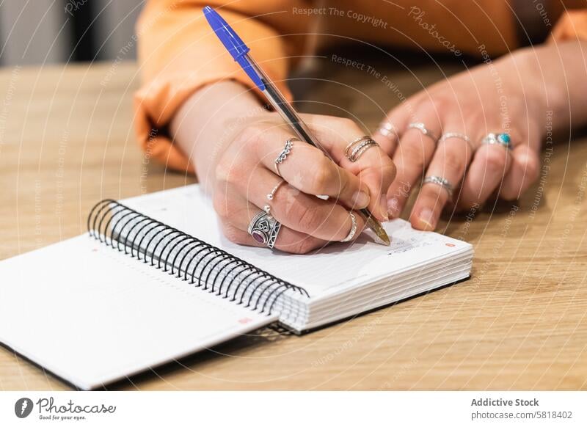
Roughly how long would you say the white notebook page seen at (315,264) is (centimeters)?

about 17.7 cm

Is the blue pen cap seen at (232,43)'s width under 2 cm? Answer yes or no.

yes

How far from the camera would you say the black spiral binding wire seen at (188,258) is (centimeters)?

about 58.4 cm

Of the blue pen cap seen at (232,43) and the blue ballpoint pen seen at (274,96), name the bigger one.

the blue ballpoint pen

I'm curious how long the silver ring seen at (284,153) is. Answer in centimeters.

about 1.9 cm

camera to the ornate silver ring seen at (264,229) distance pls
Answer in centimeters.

about 59.3 cm

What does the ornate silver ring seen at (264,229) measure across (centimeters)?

about 1.9 cm

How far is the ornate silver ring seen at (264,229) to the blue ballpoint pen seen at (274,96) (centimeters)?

about 6.9 cm

